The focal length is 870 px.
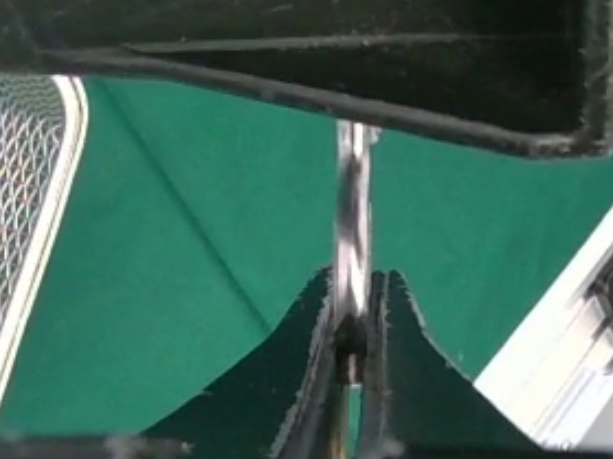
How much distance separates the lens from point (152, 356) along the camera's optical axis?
37.0 centimetres

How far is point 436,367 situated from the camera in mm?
98

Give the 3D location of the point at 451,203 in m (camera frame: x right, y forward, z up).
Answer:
(0.078, 0.457, 0.014)

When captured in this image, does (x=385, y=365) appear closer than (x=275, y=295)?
Yes

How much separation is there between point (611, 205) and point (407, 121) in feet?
1.590

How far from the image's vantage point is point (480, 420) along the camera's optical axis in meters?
0.082

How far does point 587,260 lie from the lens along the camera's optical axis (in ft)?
1.742

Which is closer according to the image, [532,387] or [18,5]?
[18,5]

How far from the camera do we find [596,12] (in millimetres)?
75

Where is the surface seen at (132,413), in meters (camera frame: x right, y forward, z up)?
(-0.070, 0.368, -0.075)

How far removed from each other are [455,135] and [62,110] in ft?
0.678

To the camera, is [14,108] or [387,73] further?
[14,108]

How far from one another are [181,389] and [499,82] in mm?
310

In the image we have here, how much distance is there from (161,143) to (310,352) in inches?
10.57

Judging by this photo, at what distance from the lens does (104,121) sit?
1.135 ft

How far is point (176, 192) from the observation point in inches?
14.42

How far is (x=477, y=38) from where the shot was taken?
9.1 centimetres

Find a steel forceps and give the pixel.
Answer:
(350, 198)
